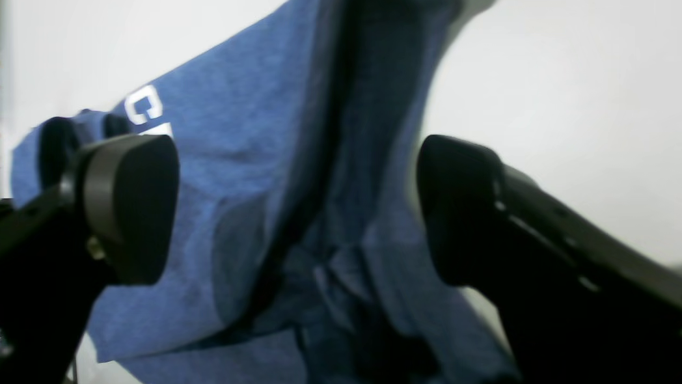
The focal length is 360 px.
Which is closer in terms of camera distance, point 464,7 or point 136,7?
point 464,7

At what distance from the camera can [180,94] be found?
0.600 feet

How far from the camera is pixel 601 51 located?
3.35 inches

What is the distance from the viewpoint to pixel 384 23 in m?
0.118

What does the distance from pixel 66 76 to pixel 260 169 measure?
288 millimetres

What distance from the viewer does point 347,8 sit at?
0.120 m

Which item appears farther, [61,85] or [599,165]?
[61,85]

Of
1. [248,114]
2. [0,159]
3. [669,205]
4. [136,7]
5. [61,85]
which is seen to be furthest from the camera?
[0,159]

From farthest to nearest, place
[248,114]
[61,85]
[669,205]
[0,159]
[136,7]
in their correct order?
[0,159], [61,85], [136,7], [248,114], [669,205]

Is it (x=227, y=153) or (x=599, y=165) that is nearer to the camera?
(x=599, y=165)

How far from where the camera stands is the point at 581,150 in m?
0.088

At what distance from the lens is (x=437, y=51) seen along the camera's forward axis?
109mm

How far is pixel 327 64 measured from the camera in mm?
123

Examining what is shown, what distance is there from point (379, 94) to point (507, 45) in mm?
41

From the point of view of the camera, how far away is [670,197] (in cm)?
7.9

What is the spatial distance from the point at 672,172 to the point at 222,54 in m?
0.162

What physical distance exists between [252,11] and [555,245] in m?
0.152

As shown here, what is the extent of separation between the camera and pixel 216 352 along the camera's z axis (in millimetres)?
178

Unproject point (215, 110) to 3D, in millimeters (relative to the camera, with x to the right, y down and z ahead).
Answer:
(-61, -40, 169)

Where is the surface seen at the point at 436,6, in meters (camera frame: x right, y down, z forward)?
(0.029, -0.057, 0.108)

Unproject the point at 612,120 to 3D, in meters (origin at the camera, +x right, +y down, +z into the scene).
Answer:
(0.062, -0.016, 0.084)

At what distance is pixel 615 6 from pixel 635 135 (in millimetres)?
30

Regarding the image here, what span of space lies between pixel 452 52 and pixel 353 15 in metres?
0.038
